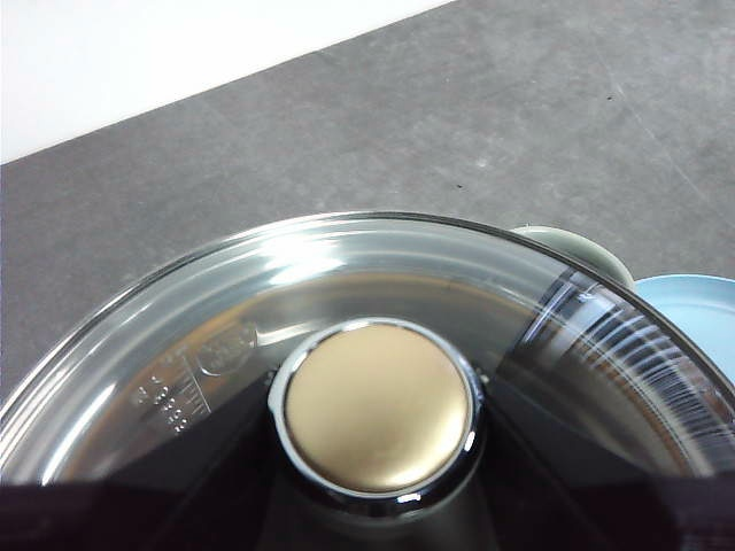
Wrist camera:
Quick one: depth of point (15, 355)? roughly 13.9 inches
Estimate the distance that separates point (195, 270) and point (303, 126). roughly 14.8 inches
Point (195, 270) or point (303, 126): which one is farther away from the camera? point (303, 126)
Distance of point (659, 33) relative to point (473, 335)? roughly 26.1 inches
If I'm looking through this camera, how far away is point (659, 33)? roughly 25.8 inches
